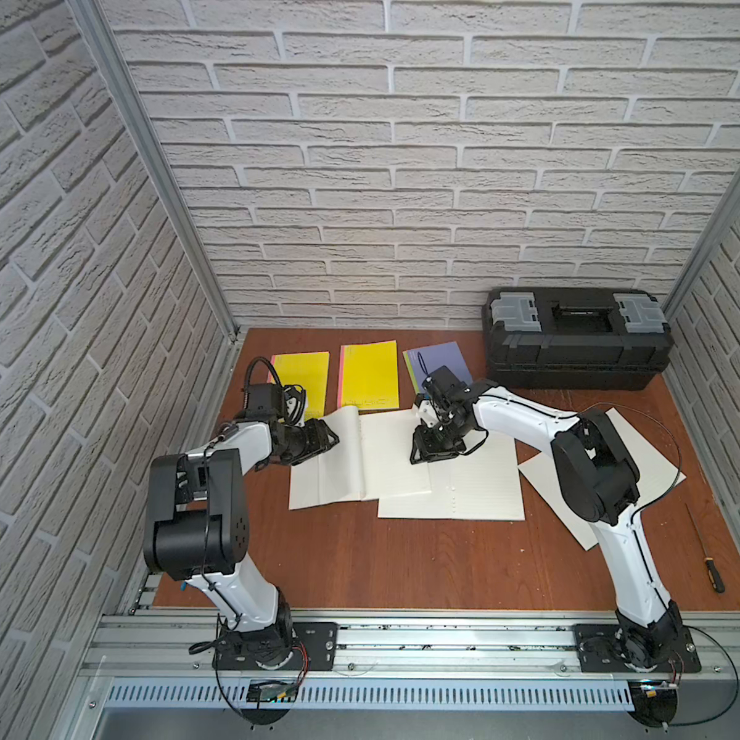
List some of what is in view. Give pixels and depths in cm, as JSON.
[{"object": "black plastic toolbox", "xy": [536, 338], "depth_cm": 98.7}, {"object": "black screwdriver", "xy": [713, 572], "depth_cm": 83.1}, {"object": "aluminium base rail", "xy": [372, 647], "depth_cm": 77.2}, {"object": "white ventilation grille strip", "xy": [213, 695], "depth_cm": 71.3}]
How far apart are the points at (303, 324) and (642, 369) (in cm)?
88.6
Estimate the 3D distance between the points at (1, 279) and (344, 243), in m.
0.64
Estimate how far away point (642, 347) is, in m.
0.99
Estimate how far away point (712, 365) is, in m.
1.04
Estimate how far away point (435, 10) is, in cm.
71.6
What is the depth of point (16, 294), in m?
0.60
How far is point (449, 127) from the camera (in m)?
0.86
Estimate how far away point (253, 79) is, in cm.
79.6
